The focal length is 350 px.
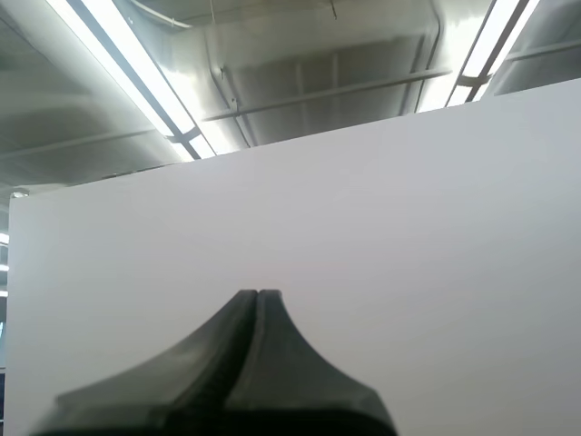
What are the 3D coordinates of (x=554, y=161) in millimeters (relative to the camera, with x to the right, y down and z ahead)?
(391, -85, 532)

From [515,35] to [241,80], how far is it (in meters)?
1.47

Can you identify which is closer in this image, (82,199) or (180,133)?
(82,199)

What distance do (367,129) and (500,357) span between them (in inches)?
16.08

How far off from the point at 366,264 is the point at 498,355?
0.687 feet

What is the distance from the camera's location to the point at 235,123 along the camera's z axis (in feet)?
8.08

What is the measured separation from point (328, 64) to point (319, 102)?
0.34m

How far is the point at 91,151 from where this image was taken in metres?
2.44

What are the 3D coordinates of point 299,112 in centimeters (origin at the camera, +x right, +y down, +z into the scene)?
(1.4, -72.8, 245.1)

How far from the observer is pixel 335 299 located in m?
0.51

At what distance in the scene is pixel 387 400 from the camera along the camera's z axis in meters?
0.47

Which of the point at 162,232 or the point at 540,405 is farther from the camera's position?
the point at 162,232

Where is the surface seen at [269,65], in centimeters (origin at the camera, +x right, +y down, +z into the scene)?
(-15.9, -86.2, 200.5)

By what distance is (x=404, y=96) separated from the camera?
2.45 meters

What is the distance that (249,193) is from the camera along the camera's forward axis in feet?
2.01

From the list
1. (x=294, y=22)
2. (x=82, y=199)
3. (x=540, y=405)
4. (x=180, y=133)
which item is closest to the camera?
(x=540, y=405)

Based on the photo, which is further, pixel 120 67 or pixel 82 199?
pixel 120 67

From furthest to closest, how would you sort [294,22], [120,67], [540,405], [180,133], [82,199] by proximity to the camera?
[180,133] → [294,22] → [120,67] → [82,199] → [540,405]

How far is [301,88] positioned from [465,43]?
984mm

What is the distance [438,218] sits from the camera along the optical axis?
52.2 centimetres

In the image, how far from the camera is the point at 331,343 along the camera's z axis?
0.50m

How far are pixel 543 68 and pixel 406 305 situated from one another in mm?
2633

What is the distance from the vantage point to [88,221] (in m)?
0.66
